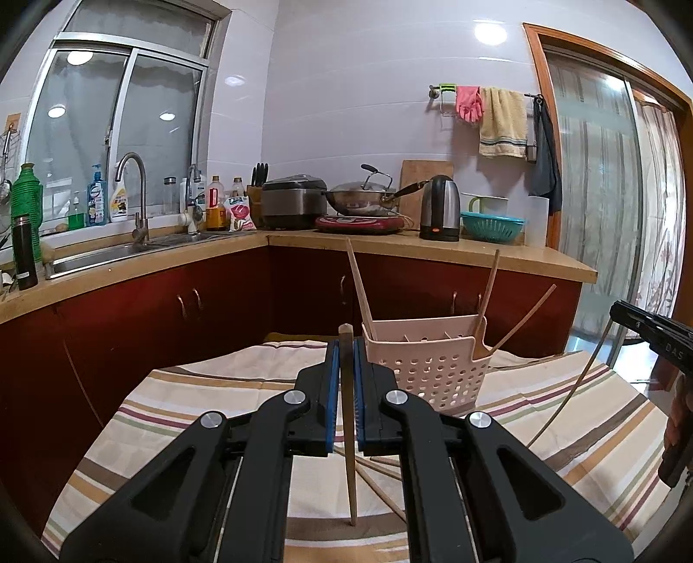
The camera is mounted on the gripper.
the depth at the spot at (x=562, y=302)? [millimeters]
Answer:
591 mm
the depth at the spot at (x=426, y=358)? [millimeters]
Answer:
304 mm
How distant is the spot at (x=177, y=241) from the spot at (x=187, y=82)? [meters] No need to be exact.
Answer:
1.18 m
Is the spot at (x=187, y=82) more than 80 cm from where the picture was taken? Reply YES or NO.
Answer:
YES
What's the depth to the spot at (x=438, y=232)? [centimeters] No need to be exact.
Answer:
85 cm
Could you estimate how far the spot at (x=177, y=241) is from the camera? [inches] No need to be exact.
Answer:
32 in
